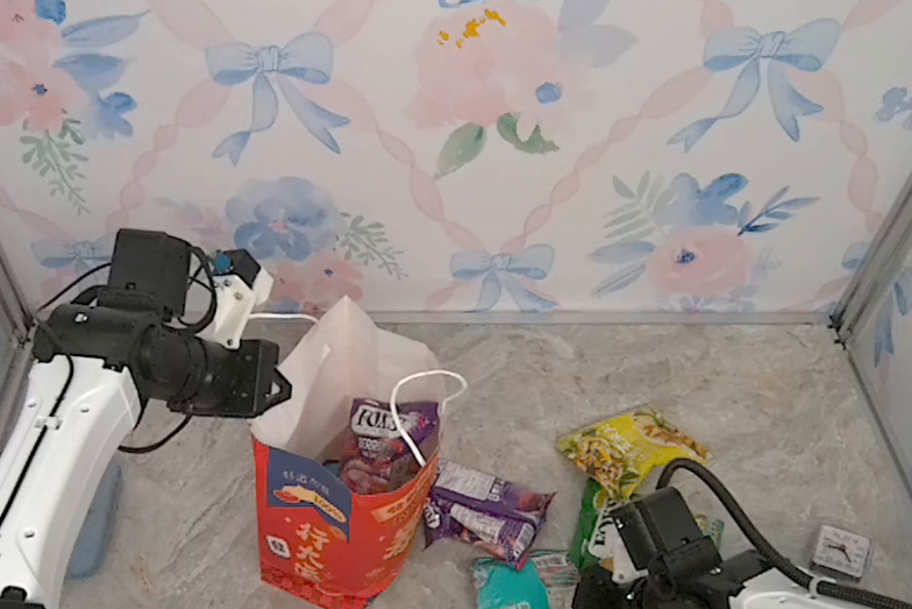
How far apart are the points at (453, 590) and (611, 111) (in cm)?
59.0
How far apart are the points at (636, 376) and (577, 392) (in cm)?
8.7
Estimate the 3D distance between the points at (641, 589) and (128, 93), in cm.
78.1
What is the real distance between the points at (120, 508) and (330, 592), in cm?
28.4
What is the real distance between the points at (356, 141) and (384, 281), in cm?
22.4
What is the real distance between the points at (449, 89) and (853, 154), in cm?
50.8
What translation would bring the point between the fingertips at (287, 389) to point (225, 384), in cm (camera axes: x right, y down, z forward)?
-4.1, -0.2, -10.8
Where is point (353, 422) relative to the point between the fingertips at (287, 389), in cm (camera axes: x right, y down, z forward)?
5.9, 3.3, 10.5
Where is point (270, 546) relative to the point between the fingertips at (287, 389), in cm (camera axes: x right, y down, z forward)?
-2.3, 16.0, 4.9
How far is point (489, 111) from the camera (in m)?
1.024
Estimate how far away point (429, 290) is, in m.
1.242
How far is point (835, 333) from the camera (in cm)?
124.9
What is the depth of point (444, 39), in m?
0.963
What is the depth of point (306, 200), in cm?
112.1
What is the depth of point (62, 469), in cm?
52.0
